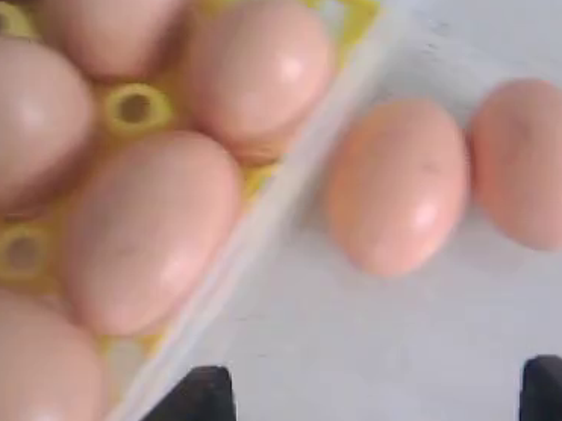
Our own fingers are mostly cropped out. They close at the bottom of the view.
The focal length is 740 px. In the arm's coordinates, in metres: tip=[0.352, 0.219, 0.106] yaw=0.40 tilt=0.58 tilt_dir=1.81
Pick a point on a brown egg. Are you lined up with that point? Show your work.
Brown egg: at (2, 385)
Spot straight below the gripper: (321, 392)
Gap right in the image ≈ -0.074 m
Gap up in the image ≈ 0.003 m
Image right, in the arm's axes = (cos(yaw), sin(yaw)) = (cos(0.40), sin(0.40)) = (0.921, 0.389)
Image up, in the arm's axes = (-sin(yaw), cos(yaw)) = (-0.389, 0.921)
Move = gap right · image right + gap up · image up = -0.074 · (0.921, 0.389) + 0.003 · (-0.389, 0.921) = (-0.069, -0.026) m
Goal = tip + move = (0.352, 0.219) + (-0.069, -0.026) = (0.283, 0.193) m
Length of the move = √((-0.069)² + (-0.026)²) = 0.074 m
Lined up (within 0.02 m)? 0.074 ≥ 0.02, so no
